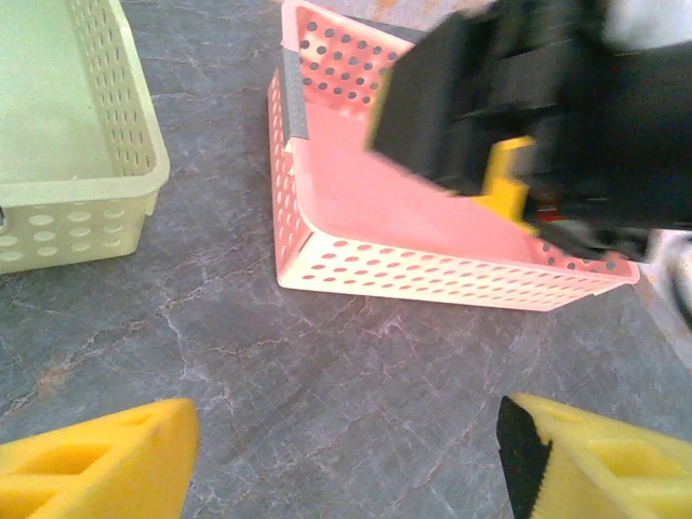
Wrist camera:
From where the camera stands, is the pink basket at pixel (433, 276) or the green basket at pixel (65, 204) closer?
the green basket
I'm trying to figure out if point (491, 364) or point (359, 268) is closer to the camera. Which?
point (359, 268)
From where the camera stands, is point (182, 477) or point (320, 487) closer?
point (182, 477)
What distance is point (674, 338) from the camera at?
51.3 cm
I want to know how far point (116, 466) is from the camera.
6.5 cm
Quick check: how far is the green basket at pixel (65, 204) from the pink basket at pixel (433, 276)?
21.2 cm
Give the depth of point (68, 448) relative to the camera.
7.2 cm
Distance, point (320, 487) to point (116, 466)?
19.8 cm
